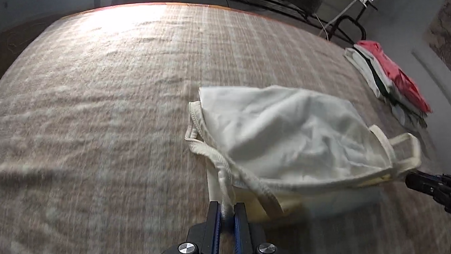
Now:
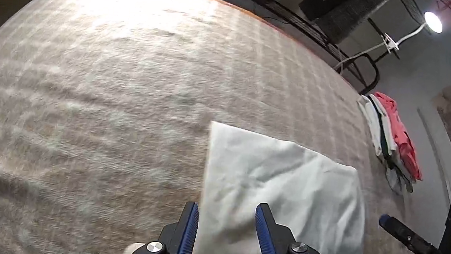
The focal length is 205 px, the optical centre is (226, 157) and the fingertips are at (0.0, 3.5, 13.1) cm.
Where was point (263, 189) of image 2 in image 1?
[259, 117]
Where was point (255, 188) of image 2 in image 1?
[251, 118]
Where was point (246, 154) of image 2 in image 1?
[236, 99]
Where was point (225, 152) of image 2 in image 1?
[216, 101]
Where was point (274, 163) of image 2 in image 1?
[263, 100]
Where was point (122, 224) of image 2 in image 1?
[135, 181]
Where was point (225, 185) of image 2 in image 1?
[222, 120]
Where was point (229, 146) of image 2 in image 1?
[218, 96]
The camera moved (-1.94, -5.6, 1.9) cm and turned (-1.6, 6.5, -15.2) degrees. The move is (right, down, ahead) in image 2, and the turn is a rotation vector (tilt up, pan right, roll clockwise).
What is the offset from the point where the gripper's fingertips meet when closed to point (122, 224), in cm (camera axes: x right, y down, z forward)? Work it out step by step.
Same point in image 1: (135, 181)
Lens distortion: too large to triangulate
Estimated depth ~ 12.9 cm
Right of the camera ~ -7.5 cm
Down from the camera ~ 4.9 cm
From the fingertips = (right, down, depth) - fingertips = (-7.5, 4.9, 12.9) - (0.0, 3.5, 13.1) = (-7.5, 1.4, -0.2) cm
Between the fingers? no
